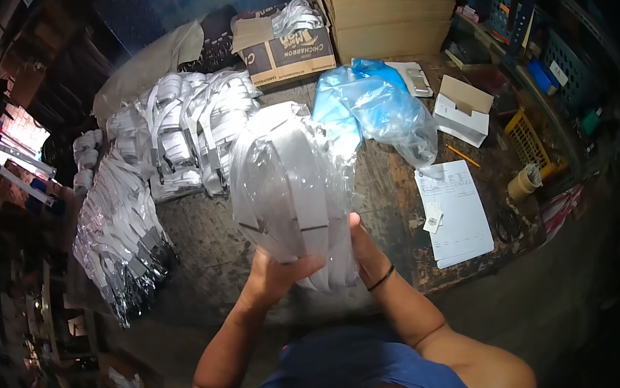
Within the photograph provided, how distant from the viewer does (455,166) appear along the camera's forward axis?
680 millimetres

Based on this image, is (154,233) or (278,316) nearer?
(278,316)

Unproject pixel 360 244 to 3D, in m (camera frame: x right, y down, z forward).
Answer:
(0.072, 0.071, 0.315)

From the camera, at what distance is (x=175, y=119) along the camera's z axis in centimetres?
70.5

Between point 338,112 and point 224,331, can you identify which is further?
point 338,112

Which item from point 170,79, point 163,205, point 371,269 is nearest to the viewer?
point 371,269

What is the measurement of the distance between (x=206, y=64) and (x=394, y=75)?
3.144ft

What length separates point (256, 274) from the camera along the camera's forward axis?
282 millimetres

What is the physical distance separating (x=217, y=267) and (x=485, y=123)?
1066 millimetres

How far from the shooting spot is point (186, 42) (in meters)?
0.960

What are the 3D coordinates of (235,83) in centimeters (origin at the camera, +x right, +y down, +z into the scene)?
(-25.8, -38.9, 71.3)

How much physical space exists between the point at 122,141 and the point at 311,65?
0.919 metres

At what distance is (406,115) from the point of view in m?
0.633

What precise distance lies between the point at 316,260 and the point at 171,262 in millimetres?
684

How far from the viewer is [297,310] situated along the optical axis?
60.6 centimetres

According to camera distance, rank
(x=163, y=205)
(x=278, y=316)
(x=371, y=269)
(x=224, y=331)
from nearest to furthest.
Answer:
(x=224, y=331), (x=371, y=269), (x=278, y=316), (x=163, y=205)

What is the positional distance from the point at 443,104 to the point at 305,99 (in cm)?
53.9

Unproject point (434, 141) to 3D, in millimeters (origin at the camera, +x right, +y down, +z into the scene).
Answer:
(411, -171, 667)

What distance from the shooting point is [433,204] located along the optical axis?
2.104 feet

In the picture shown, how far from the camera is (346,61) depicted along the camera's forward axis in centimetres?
90.4

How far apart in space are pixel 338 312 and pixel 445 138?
2.313ft

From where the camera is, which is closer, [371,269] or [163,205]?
[371,269]

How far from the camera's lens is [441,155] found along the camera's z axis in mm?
712
